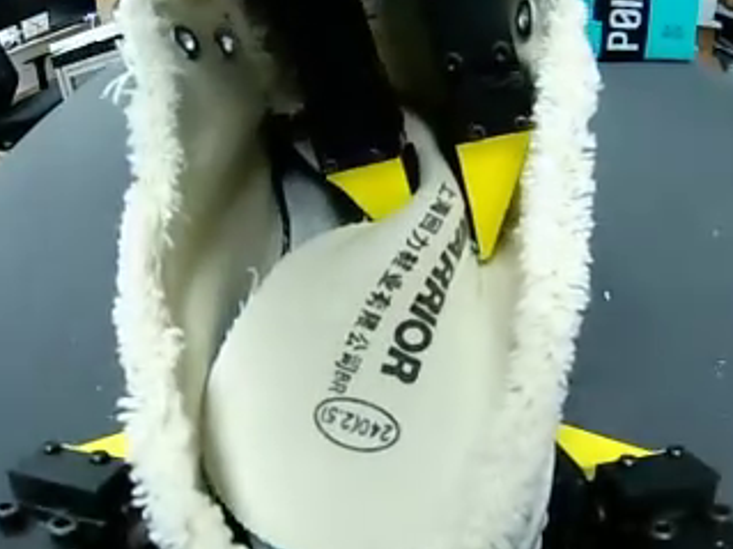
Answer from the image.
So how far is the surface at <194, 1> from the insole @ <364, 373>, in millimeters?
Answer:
approx. 98 mm
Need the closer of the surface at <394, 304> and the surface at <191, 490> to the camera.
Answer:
the surface at <191, 490>
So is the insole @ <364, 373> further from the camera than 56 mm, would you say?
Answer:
yes
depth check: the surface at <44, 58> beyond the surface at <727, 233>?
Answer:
yes
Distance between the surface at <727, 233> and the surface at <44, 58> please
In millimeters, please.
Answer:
approx. 2794 mm
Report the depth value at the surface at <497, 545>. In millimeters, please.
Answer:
approx. 63 mm
